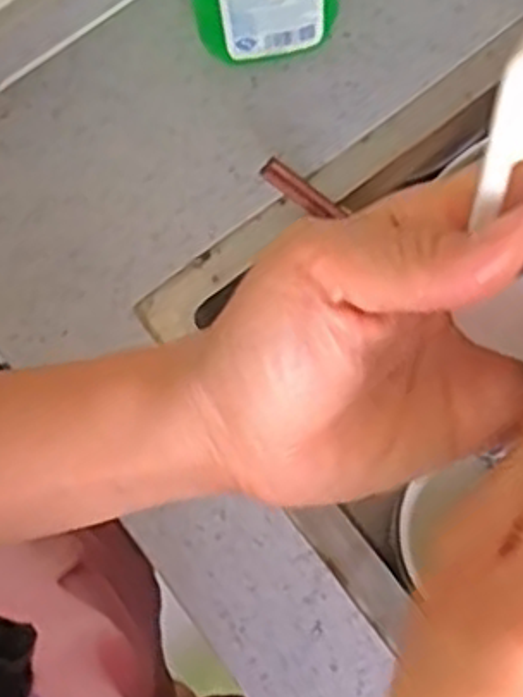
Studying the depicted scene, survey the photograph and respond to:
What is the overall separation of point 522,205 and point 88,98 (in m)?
0.44

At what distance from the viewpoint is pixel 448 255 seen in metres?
0.24

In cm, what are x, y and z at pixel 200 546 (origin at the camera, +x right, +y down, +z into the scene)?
(-3.3, 10.6, 54.6)

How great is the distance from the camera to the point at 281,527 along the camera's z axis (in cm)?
54.6

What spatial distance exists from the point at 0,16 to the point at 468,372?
420 millimetres

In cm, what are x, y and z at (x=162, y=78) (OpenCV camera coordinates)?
(-6.3, -17.4, 62.1)

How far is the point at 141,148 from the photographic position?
61.0cm

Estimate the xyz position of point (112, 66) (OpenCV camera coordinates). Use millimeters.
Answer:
(-96, -183, 625)

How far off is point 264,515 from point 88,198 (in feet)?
0.72

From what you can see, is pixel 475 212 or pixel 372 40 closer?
pixel 475 212

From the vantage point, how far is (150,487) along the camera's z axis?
0.988ft

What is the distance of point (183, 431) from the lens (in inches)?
11.26

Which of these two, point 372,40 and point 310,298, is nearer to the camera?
point 310,298

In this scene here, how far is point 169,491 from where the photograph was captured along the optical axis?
0.30 metres

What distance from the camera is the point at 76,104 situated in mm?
619

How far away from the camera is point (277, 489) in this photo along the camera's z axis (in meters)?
0.29

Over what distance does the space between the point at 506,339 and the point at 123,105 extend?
0.41m

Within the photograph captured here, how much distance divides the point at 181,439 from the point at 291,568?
0.892 feet

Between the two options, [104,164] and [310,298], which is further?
[104,164]

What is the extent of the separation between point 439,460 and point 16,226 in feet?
1.26

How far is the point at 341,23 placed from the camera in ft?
2.00
